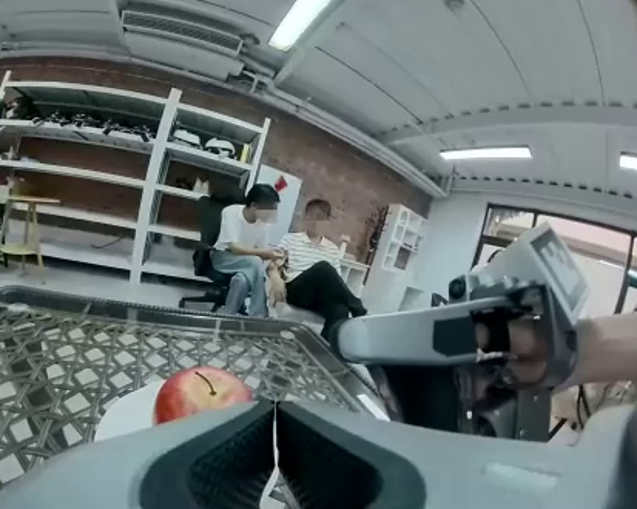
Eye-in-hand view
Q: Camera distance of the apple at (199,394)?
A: 0.13m.
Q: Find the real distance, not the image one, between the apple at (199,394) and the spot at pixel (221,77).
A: 3.50m.
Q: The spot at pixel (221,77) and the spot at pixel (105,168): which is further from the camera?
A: The spot at pixel (221,77).
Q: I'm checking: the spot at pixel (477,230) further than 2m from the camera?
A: Yes.
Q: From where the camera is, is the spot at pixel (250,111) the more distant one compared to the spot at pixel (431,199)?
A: No.
